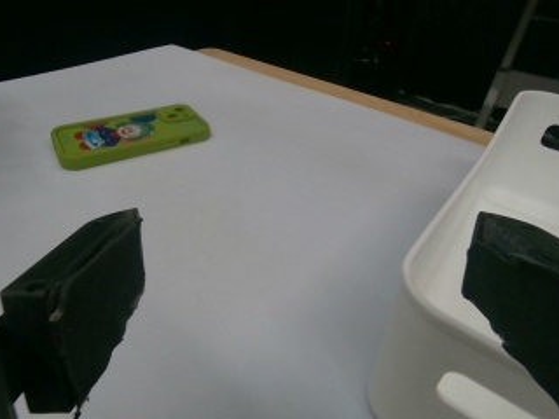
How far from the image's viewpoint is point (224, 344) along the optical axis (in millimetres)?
216

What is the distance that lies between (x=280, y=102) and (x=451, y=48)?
1934mm

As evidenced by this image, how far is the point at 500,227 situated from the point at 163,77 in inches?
21.33

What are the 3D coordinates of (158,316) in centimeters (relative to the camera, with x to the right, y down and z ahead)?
(-7.4, 6.5, 22.8)

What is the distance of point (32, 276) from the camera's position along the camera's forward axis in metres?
0.06

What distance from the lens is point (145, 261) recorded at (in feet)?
0.86

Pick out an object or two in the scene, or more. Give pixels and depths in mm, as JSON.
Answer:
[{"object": "phone case", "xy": [130, 133], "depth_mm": 382}]

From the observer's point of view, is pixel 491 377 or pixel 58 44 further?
pixel 58 44

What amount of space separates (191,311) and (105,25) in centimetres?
126.4

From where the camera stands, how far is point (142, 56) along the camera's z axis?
1.982 ft

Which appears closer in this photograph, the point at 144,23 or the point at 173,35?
the point at 144,23

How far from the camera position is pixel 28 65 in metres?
1.03

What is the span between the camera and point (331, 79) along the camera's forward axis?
1682mm

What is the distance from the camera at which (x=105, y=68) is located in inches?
21.93

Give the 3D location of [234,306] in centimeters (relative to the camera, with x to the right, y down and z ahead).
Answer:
(-2.8, 6.1, 23.8)

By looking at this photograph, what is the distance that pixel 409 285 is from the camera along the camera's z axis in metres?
0.14

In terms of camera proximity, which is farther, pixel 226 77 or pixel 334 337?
pixel 226 77

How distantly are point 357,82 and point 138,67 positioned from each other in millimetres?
1474
